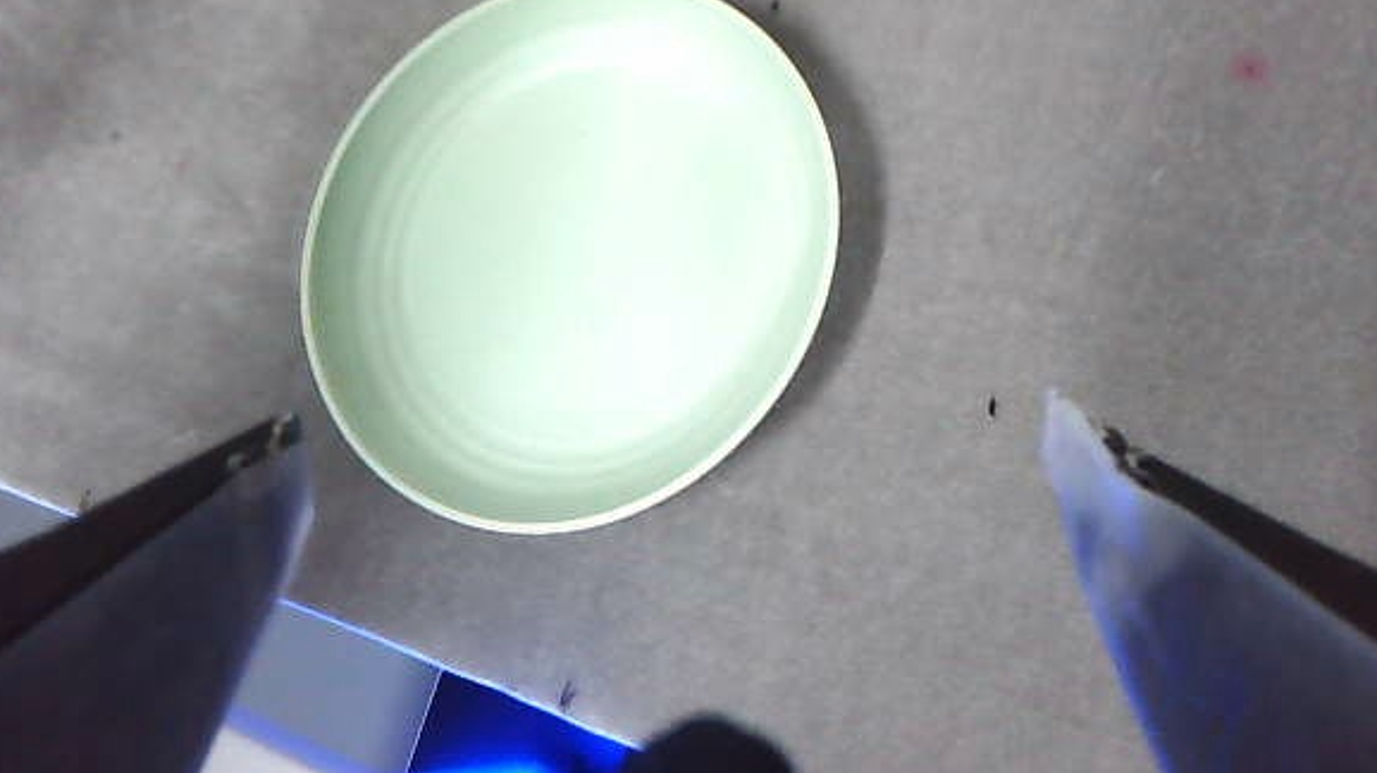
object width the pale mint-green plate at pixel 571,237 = 19.9 cm
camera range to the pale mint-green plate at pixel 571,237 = 39.1 cm
